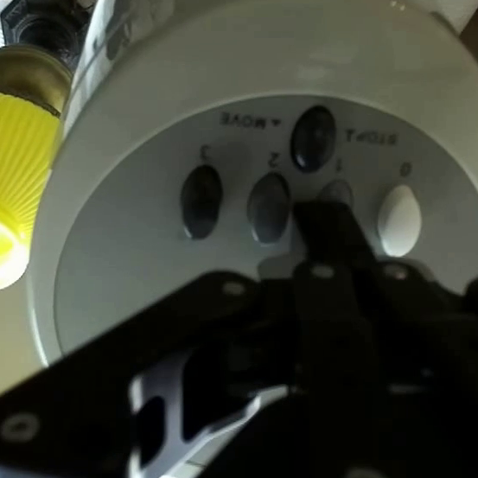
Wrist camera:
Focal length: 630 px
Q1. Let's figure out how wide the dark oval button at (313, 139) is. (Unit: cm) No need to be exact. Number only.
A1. 1

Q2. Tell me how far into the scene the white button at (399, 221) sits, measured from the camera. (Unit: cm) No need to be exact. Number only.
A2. 16

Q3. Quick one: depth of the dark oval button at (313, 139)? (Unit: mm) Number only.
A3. 156

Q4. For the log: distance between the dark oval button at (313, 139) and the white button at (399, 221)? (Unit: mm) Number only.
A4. 33

